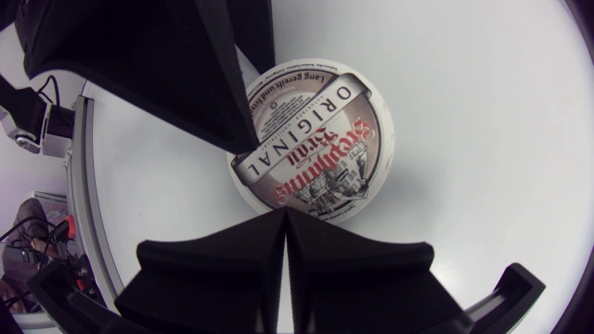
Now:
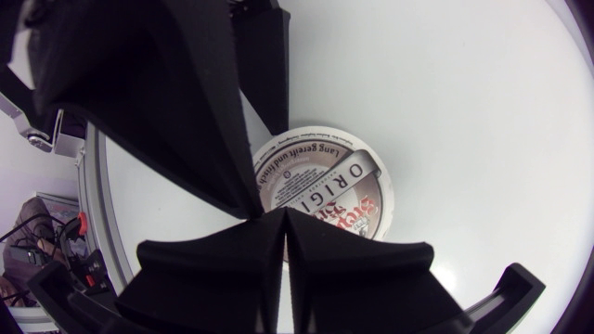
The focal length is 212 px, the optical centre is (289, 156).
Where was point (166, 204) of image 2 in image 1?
[149, 206]
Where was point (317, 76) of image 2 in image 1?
[314, 58]
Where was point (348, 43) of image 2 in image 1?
[350, 21]
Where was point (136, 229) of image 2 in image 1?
[123, 231]
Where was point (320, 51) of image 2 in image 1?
[317, 30]
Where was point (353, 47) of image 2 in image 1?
[355, 26]
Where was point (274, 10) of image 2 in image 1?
out of view
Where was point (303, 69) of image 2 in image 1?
[298, 50]
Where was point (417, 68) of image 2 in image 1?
[430, 50]
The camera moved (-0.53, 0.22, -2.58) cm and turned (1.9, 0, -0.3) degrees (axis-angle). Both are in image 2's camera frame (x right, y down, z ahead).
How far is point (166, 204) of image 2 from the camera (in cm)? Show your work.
Same point in image 1: (149, 206)
Lens distortion: too large to triangulate
Depth by eye ≈ 18.3 cm
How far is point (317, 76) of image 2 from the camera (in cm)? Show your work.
Same point in image 1: (314, 58)
Lens distortion: too large to triangulate
Depth by eye ≈ 15.3 cm
